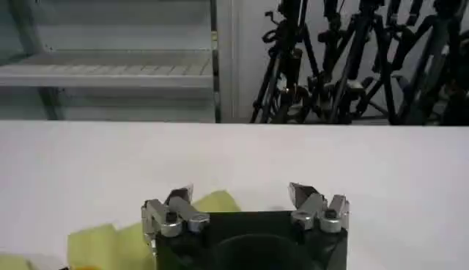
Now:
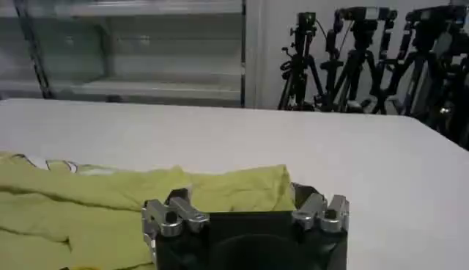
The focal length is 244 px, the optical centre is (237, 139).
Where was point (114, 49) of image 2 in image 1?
[34, 15]
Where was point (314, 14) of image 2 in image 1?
out of view
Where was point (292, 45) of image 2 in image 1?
[279, 9]
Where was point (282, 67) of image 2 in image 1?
[265, 38]
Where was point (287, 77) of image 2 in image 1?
[275, 54]
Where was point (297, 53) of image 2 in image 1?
[286, 19]
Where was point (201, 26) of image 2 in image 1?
out of view
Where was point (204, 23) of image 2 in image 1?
out of view
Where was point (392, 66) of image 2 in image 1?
[399, 34]
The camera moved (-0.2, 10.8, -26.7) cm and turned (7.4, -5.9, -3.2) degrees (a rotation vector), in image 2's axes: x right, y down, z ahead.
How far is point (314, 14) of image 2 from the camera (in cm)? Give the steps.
Match in image 1: out of view, so can't triangulate
Depth by eye: about 97.3 cm
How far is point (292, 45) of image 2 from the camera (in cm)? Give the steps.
Match in image 1: (279, 9)
Lens distortion: small
Without the rotation = (279, 9) rotated by (-7.4, 5.9, 3.2) degrees = (308, 48)
Shift in x = 308 - 292 = 16 px
Pixels from centre = 308 - 237 = 71 px
Depth = (focal length * move right - pixels from centre * move ahead) / shift = (244 * (-0.2) - 71 * (-26.7)) / 16 = (-48.8 - (-1895.7)) / 16 = 1846.9 / 16 = 115.4 cm
